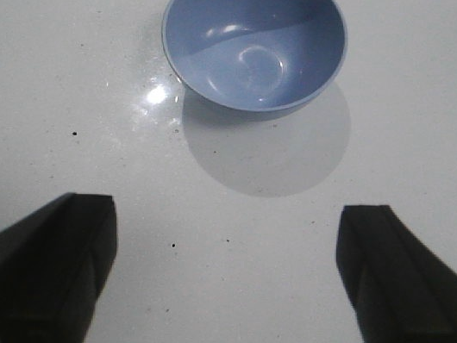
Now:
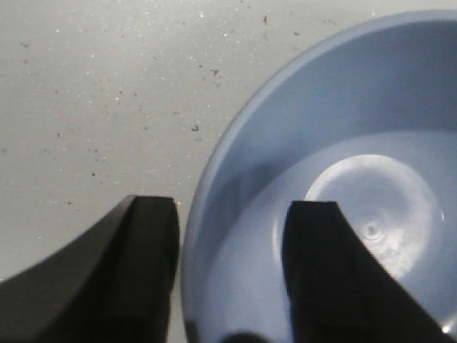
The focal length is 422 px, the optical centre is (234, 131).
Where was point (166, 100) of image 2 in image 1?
[158, 29]
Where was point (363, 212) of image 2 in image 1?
[246, 65]
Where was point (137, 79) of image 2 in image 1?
[145, 22]
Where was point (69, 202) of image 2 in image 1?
[114, 66]
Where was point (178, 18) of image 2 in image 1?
[163, 1]
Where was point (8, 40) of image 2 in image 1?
[92, 11]
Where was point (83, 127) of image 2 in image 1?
[122, 39]
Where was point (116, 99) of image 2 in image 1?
[136, 29]
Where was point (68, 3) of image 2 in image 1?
out of view
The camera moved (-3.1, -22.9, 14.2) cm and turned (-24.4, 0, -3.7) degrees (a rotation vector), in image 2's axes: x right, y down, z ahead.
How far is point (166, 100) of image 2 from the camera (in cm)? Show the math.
In image 1: (158, 29)
Lens distortion: small
With the camera's turn undone = (158, 29) rotated by (24.4, 0, 3.7) degrees = (155, -205)
Parallax in y = -205 − 100 = -305 px
Pixels from centre = -205 − 131 = -336 px
Depth = (focal length × move down − pixels from centre × move ahead) / parallax = (422 × (-22.9) − (-336) × 14.2) / (-305) = (-9663.8 − (-4771.2)) / (-305) = -4892.6 / (-305) = 16.0 cm
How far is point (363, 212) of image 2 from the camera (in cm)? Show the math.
In image 1: (246, 65)
Lens distortion: small
With the camera's turn undone = (246, 65) rotated by (24.4, 0, 3.7) degrees = (260, -145)
Parallax in y = -145 − 212 = -357 px
Pixels from centre = -145 − 131 = -276 px
Depth = (focal length × move down − pixels from centre × move ahead) / parallax = (422 × (-22.9) − (-276) × 14.2) / (-357) = (-9663.8 − (-3919.2)) / (-357) = -5744.6 / (-357) = 16.1 cm
